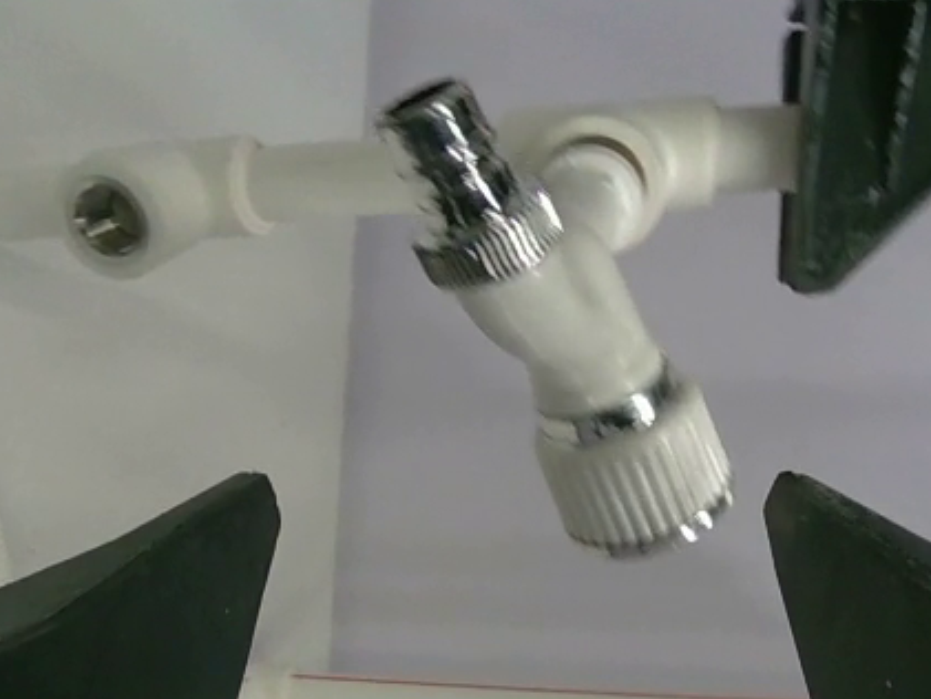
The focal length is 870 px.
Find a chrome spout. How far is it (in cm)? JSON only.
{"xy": [450, 158], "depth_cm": 13.9}
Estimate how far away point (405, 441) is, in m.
0.81
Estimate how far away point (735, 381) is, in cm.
76.3
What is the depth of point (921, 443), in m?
0.73
